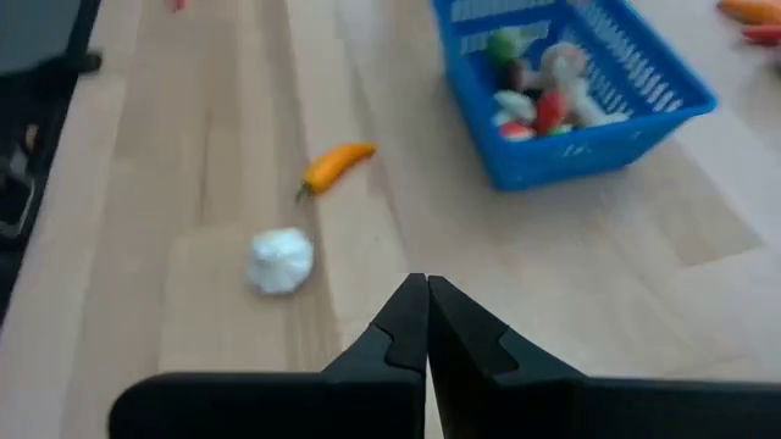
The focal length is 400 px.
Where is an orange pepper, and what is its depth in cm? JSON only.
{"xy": [326, 170], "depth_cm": 24.8}
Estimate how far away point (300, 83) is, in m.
0.31
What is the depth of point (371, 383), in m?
0.04
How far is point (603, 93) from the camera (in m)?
0.26
